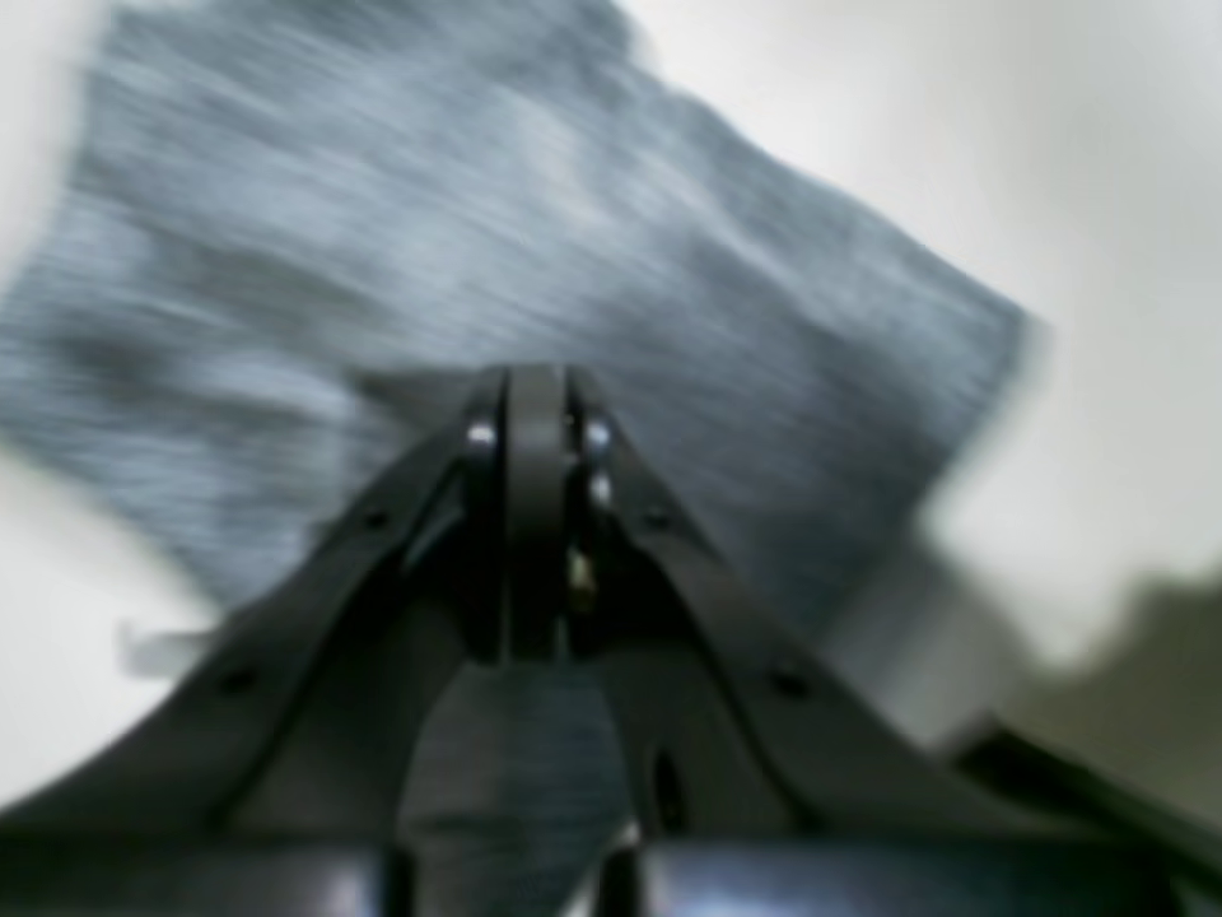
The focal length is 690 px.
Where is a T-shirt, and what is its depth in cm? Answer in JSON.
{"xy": [495, 266], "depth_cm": 18.4}
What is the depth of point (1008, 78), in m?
0.182
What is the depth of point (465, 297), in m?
0.184
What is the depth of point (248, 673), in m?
0.063
